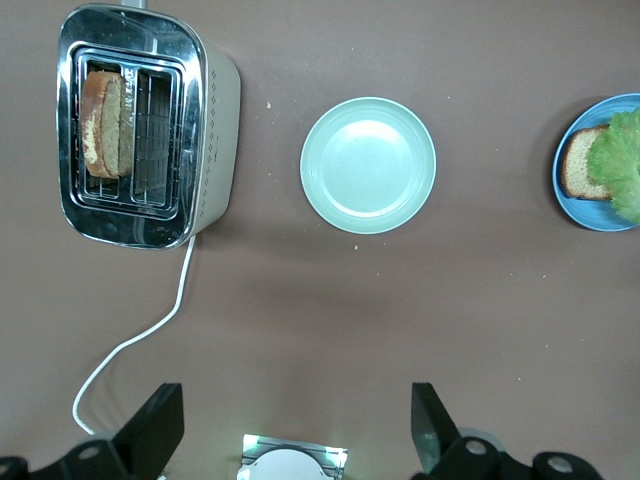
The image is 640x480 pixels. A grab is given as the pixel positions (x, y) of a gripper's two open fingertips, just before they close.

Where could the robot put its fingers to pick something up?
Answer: [[73, 126], [138, 139]]

